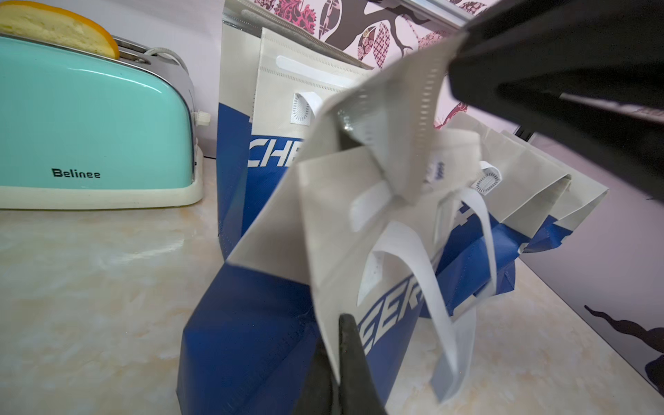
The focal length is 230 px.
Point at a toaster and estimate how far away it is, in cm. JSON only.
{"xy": [98, 141], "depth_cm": 28.9}
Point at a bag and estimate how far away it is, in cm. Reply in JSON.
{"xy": [522, 183], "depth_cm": 26.4}
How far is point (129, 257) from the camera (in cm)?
29.3
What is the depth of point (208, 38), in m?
0.458
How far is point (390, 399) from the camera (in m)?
0.262
